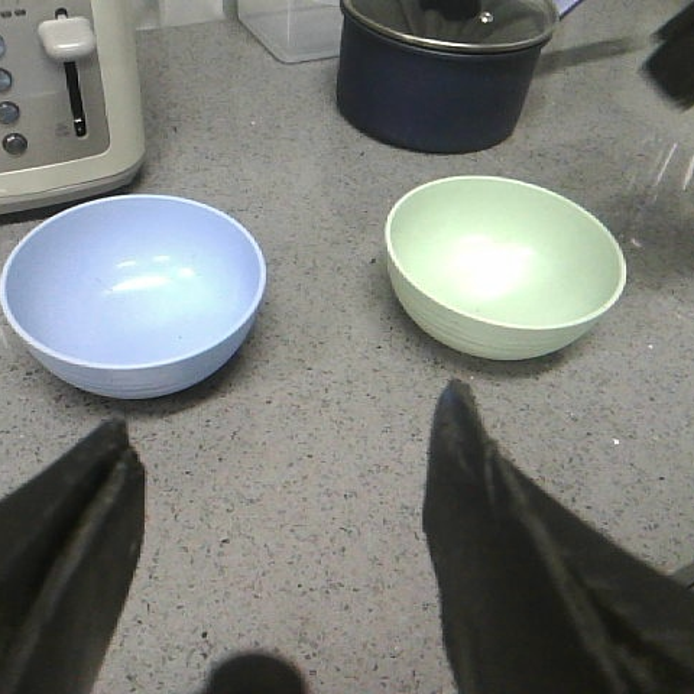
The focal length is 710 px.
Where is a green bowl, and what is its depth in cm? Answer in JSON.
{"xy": [502, 266], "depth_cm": 46.1}
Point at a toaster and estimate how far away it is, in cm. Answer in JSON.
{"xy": [13, 94], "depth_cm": 41.2}
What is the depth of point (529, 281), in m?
0.456
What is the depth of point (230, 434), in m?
0.369
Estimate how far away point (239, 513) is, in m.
0.337
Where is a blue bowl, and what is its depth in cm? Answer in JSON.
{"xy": [132, 292], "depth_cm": 42.0}
